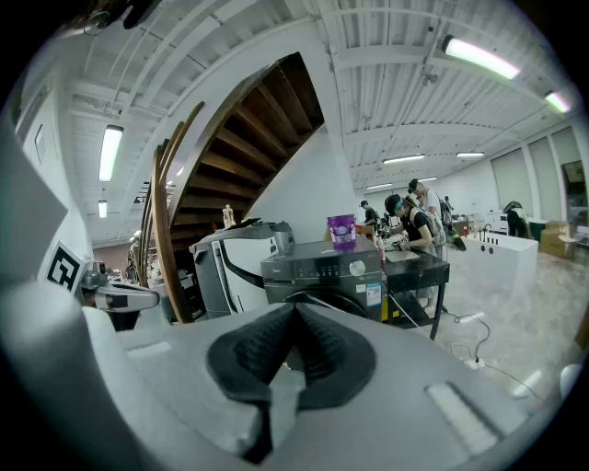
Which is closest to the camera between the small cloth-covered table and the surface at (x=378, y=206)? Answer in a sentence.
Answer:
I don't see a small cloth-covered table.
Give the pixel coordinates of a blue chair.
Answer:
The camera can't see the blue chair from here.
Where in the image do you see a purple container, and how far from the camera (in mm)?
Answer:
(x=342, y=230), 728 mm
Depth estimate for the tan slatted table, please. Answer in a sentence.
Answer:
The camera can't see the tan slatted table from here.
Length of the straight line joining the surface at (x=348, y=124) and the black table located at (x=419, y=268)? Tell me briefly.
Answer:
Best guess: 2450 mm.
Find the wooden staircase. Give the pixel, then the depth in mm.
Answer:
(x=199, y=155), 997 mm
